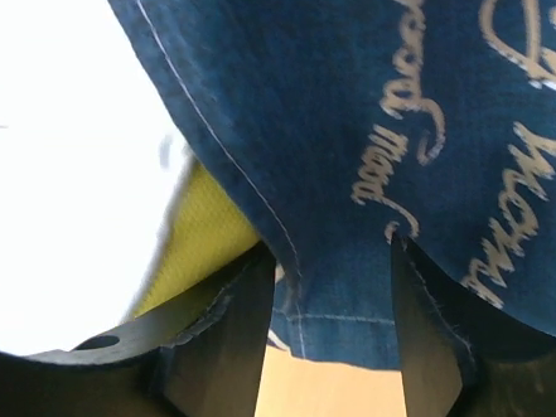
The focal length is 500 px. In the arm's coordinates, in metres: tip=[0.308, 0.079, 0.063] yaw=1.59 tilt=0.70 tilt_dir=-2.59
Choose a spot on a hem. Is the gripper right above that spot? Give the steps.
Hem: at (322, 321)
Spot straight below the gripper: (336, 243)
Offset right in the image ≈ -0.009 m
Offset up in the image ≈ -0.032 m
Image right, in the arm's axes = (cos(yaw), sin(yaw)) = (cos(1.59), sin(1.59)) = (-0.019, 1.000)
Image up, in the arm's axes = (-sin(yaw), cos(yaw)) = (-1.000, -0.019)
Move = offset right × image right + offset up × image up = -0.009 × (-0.019, 1.000) + (-0.032) × (-1.000, -0.019) = (0.032, -0.008) m
Goal = tip + move = (0.308, 0.079) + (0.032, -0.008) = (0.340, 0.071) m
Distance to move = √(0.032² + (-0.008)²) = 0.033 m
Lined up (within 0.02 m)? 0.033 ≥ 0.02, so no
